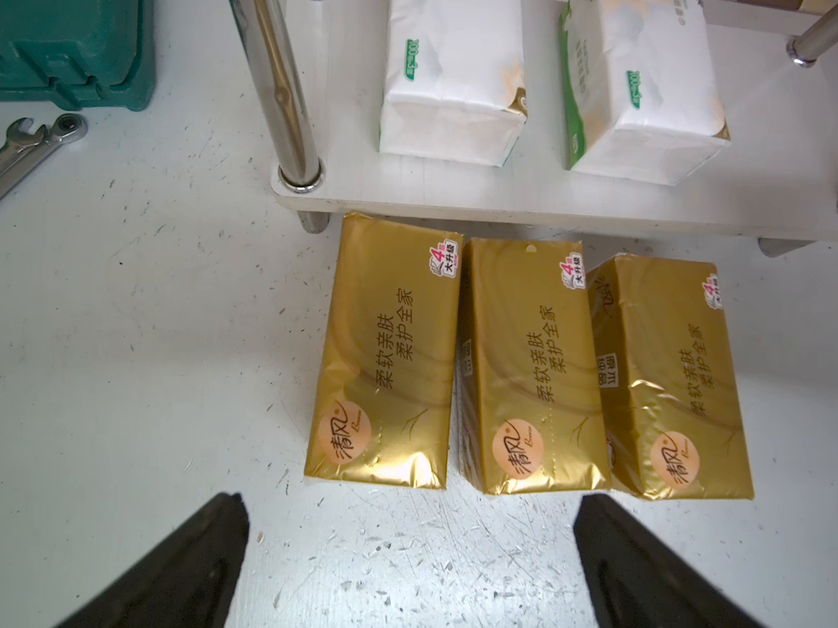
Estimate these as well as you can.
Q: How far is the white tissue pack at column 454, row 92 from where the picture was taken (centimeters)? Round it. Number only.
A: 20
Q: How far is the teal tool case at column 66, row 53 from where the picture was taken (centimeters)? Round it. Number only.
A: 25
Q: To aim at the white tissue pack at column 454, row 92, must I shift up or down in what my camera sees?
A: up
Q: in the cam frame, jaws up or down toward the teal tool case at column 66, row 53
A: up
Q: Looking at the image, how far left or right of the fingertips is the teal tool case at column 66, row 53 (centimeters)? Round it.
A: left 25
